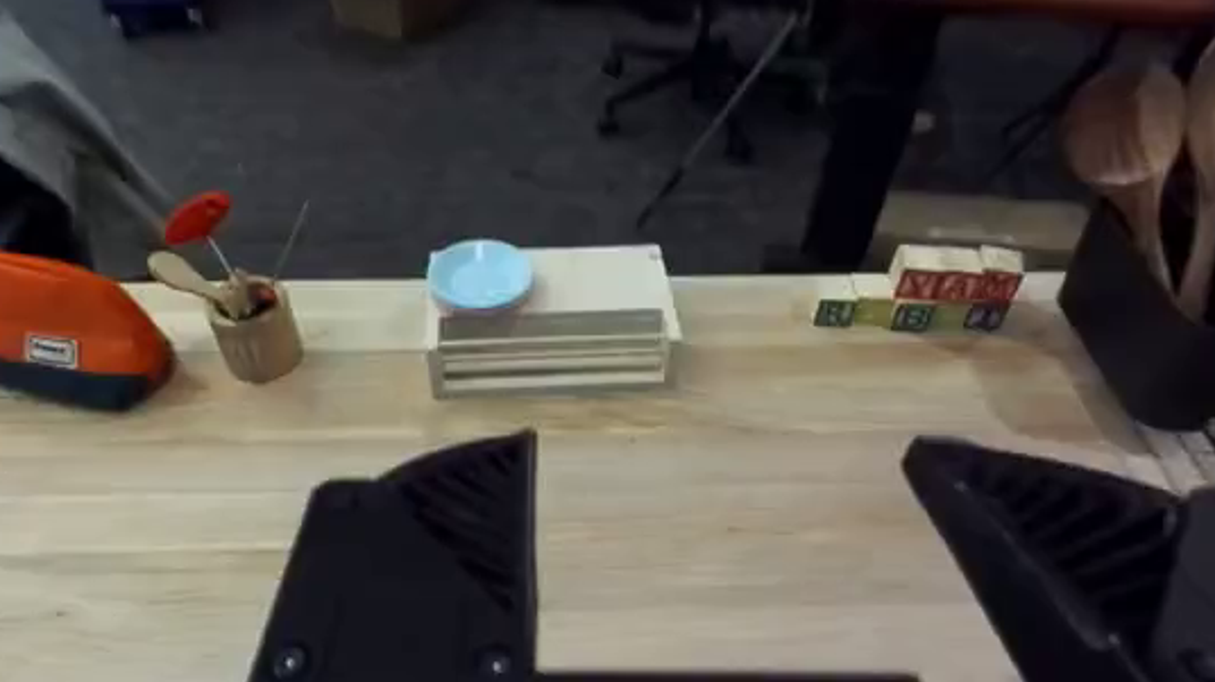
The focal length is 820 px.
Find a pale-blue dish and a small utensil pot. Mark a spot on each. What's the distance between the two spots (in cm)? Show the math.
Pale-blue dish: pixel (481, 275), depth ≈ 62.4 cm
Small utensil pot: pixel (252, 325), depth ≈ 60.2 cm
Offset in the image plane ≈ 17.0 cm
Depth offset = 62.4 - 60.2 = 2.2 cm
Distance = √(offset in the image plane² + depth offset²) = √(17.0² + 2.2²) = 17.1 cm
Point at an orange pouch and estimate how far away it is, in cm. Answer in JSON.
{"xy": [17, 322], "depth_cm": 59.5}
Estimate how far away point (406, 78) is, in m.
2.904
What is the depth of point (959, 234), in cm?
203.2
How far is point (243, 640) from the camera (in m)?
0.493
